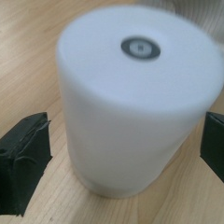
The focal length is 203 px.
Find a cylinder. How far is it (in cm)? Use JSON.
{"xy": [139, 98], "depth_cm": 8.3}
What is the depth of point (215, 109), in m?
0.23
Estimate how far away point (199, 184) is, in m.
0.18
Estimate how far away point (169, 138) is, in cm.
9.8
